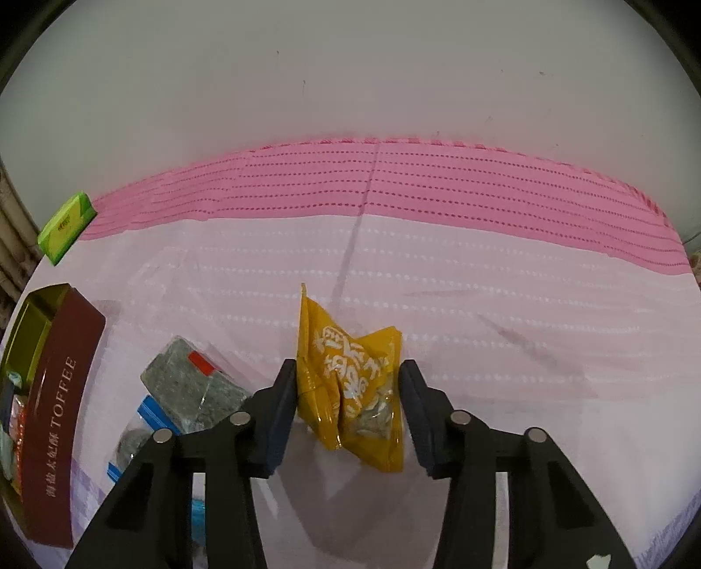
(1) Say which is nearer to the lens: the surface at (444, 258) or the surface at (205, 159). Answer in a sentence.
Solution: The surface at (444, 258) is nearer.
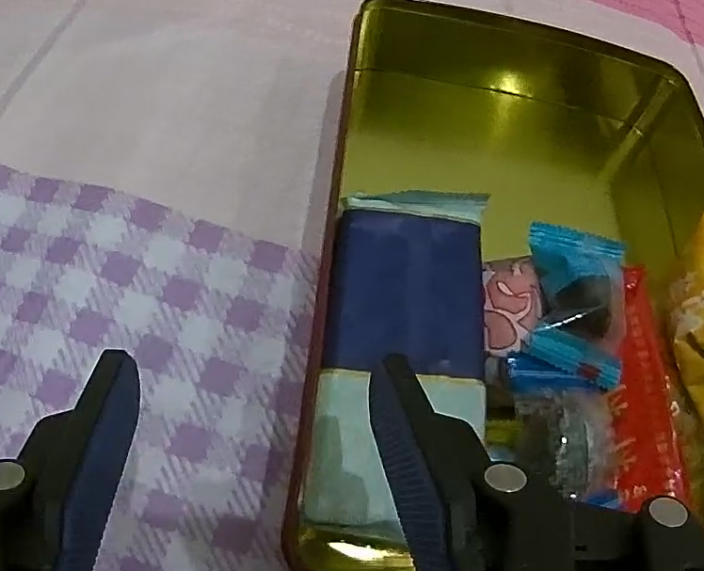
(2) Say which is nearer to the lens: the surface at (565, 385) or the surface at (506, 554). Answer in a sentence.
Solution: The surface at (506, 554) is nearer.
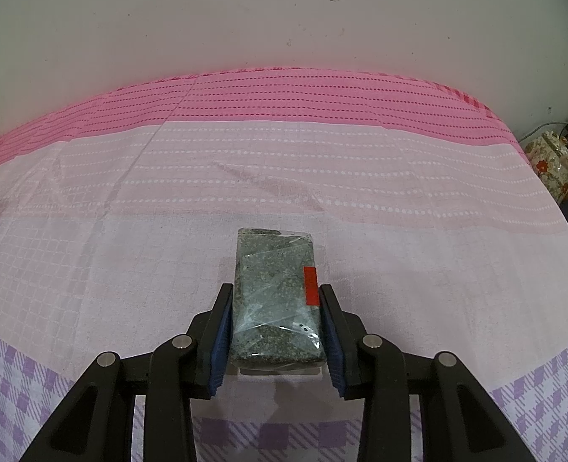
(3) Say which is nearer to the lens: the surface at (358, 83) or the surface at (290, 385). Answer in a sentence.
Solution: The surface at (290, 385) is nearer.
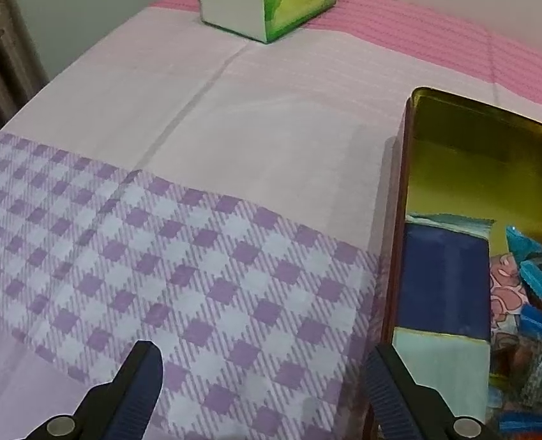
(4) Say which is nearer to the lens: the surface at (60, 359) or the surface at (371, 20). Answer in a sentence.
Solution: The surface at (60, 359) is nearer.
